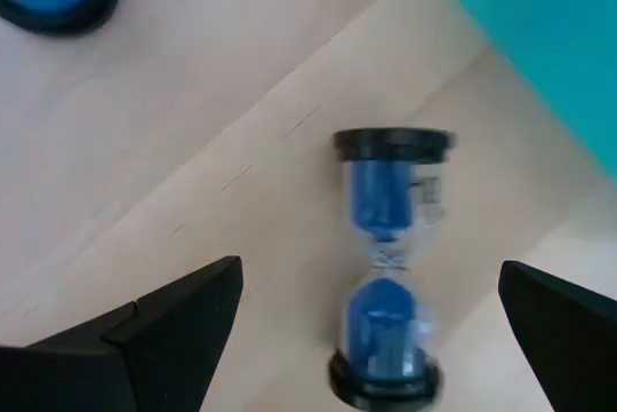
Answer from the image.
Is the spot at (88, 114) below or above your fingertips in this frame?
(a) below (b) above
(b)
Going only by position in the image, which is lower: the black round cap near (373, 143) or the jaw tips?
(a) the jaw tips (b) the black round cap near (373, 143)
(a)
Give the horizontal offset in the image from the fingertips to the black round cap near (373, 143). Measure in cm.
right 0.4 cm
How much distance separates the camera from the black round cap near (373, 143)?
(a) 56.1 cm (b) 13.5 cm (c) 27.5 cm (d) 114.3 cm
(b)
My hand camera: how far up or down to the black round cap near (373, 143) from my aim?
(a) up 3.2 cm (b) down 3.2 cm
(a)
